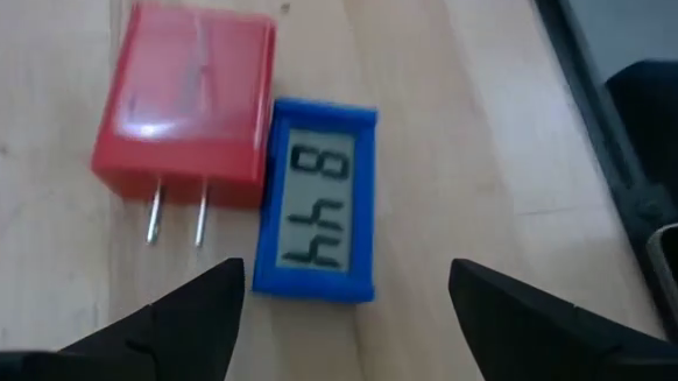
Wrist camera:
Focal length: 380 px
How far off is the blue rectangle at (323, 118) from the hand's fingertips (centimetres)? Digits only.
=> 5
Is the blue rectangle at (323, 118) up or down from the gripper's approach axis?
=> up
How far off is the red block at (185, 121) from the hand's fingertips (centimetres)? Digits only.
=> 6
